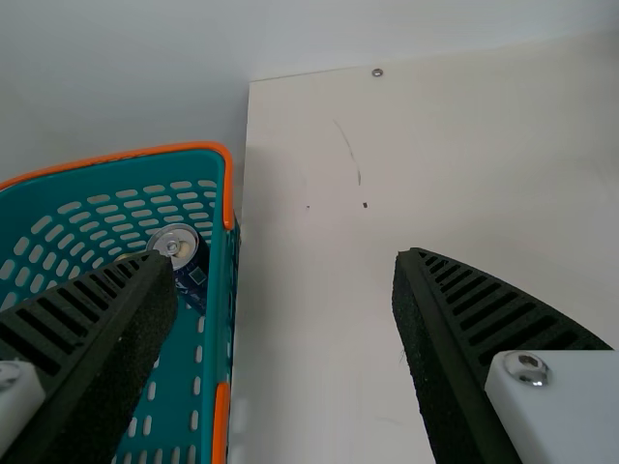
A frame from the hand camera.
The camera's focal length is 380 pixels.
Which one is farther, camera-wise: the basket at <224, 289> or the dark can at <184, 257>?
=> It's the dark can.
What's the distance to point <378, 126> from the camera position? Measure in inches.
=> 17.3 in.
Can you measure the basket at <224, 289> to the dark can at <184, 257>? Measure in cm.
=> About 8.2 cm apart.
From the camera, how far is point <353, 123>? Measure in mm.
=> Maybe 446 mm.
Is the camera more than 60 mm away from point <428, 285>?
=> yep
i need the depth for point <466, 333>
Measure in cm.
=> Around 8.2 cm.
